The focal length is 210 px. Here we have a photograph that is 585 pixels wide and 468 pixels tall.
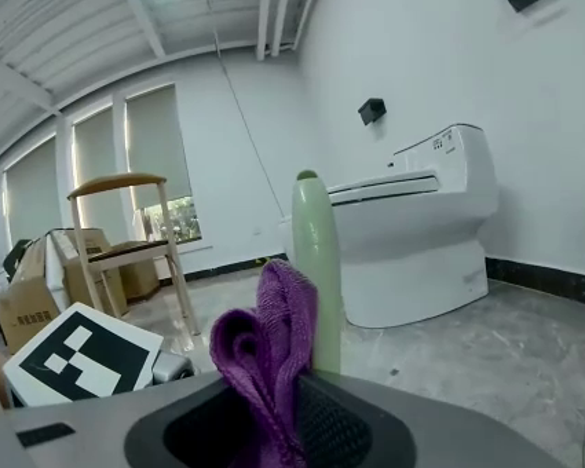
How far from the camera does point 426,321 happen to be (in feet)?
1.877

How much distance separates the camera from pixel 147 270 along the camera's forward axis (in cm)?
172.3

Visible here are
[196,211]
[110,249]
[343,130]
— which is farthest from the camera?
[196,211]

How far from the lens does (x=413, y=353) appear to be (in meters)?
0.440

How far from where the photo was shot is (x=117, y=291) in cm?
117.3

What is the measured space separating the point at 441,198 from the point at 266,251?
75.06 inches

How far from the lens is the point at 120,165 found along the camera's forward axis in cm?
201.1

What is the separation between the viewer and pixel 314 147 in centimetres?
233.9

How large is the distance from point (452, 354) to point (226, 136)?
2544 millimetres

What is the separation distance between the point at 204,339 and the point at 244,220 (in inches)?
64.50

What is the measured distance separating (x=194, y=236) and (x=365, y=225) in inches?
83.12

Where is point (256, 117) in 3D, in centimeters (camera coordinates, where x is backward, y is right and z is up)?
(-226.1, -38.6, 133.5)

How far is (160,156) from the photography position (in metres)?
2.136

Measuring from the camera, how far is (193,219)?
2.205 meters

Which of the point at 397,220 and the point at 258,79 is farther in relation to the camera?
the point at 258,79

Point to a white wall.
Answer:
(412,21)

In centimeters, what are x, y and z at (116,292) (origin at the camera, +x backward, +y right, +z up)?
(-114.8, -125.5, -37.1)

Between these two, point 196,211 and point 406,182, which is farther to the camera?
point 196,211
